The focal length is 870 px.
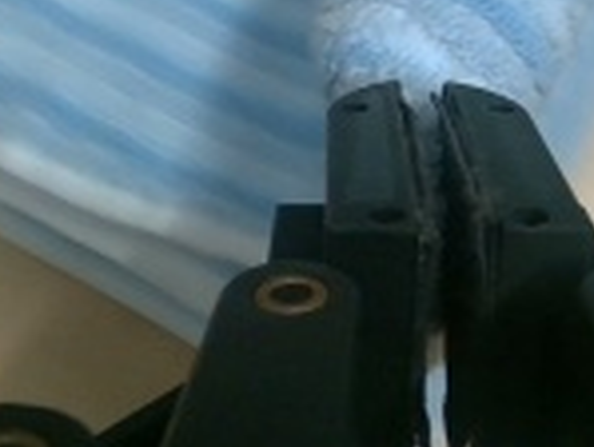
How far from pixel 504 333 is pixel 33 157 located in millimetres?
133

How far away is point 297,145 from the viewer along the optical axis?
194mm

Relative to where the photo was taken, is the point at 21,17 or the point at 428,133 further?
the point at 21,17

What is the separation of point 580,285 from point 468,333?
0.046 feet

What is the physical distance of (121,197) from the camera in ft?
0.614

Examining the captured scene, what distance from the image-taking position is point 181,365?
0.606 feet

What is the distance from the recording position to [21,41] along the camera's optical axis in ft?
0.639

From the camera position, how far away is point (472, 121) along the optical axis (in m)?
0.102

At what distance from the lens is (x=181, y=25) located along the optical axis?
0.656 feet

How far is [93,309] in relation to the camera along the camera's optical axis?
0.606 ft

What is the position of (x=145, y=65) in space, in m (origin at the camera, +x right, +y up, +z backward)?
(-0.034, 0.036, -0.197)

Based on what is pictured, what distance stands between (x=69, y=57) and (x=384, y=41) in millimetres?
87

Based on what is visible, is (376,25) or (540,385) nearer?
(540,385)

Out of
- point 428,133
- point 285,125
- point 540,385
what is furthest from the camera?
point 285,125

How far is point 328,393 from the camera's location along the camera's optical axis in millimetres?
63

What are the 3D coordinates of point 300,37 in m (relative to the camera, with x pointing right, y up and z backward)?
(0.001, 0.044, -0.201)

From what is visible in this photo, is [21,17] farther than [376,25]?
Yes

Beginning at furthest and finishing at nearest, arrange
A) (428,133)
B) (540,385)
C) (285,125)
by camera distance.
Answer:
1. (285,125)
2. (428,133)
3. (540,385)

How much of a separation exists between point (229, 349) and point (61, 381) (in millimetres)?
123

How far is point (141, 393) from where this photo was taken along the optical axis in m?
0.182

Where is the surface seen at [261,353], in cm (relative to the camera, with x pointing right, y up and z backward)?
(-0.3, -1.0, -6.8)

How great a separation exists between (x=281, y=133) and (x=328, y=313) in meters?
0.126

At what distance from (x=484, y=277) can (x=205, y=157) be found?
11.8cm
